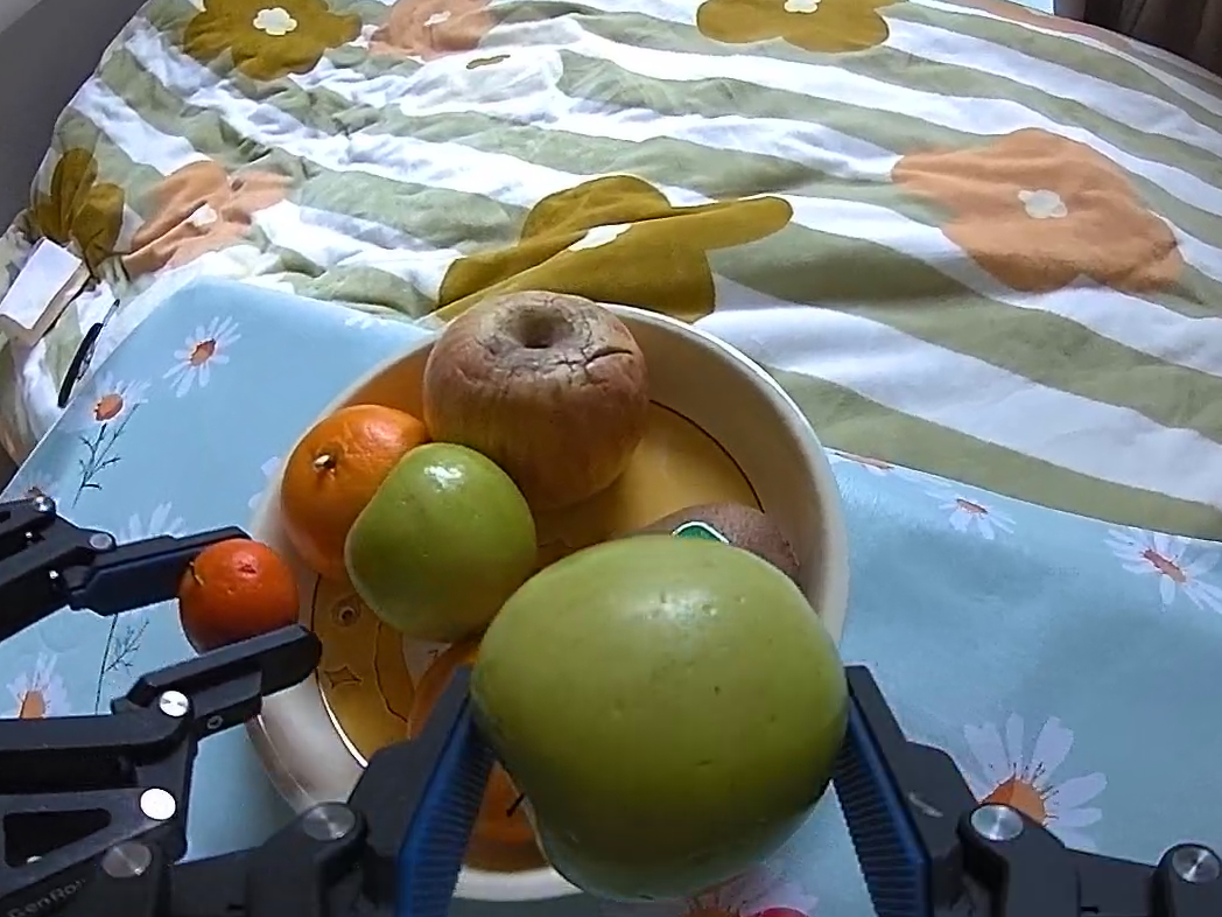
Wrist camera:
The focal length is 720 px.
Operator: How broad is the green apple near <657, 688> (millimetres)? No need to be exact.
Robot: 47 mm
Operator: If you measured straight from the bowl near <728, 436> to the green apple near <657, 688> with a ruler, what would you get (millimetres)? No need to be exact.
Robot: 169 mm
